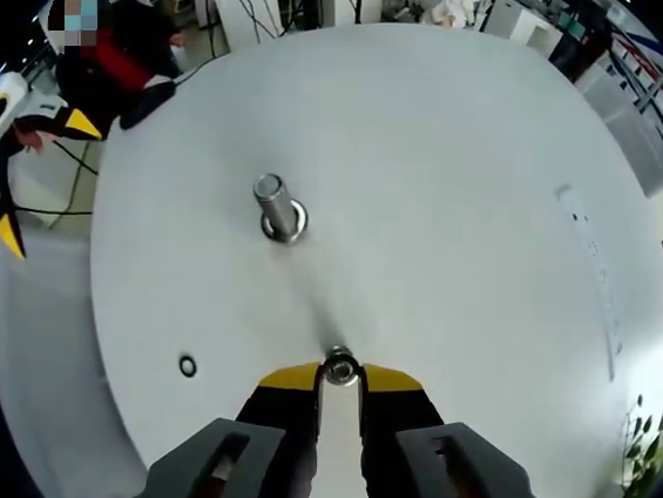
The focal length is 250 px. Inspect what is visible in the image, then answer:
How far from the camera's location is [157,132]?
250 millimetres

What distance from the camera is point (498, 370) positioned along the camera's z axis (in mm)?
160

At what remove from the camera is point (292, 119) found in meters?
0.24

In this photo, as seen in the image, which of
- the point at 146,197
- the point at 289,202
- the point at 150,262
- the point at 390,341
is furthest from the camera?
the point at 146,197

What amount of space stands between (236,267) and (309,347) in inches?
3.37

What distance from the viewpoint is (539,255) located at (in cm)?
19.1

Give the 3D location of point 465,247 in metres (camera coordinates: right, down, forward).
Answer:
(0.116, -0.002, 0.194)

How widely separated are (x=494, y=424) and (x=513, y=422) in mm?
26

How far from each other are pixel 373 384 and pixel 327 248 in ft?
0.41

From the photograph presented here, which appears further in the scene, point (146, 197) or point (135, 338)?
point (146, 197)

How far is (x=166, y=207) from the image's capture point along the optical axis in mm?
212

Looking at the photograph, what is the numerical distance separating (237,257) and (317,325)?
0.09 m

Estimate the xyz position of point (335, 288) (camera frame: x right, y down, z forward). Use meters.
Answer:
(0.003, 0.029, 0.185)

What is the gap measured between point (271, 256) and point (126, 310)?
6.55 inches

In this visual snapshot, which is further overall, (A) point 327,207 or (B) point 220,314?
(A) point 327,207

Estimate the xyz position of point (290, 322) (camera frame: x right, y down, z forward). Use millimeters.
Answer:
(-31, 54, 178)

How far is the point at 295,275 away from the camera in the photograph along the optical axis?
0.19m

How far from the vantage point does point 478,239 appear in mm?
196

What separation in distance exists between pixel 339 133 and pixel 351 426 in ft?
0.86

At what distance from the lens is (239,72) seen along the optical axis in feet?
0.92

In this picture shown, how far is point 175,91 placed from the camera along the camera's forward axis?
0.903ft

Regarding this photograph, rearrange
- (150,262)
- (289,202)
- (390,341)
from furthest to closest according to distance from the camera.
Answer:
(150,262)
(390,341)
(289,202)
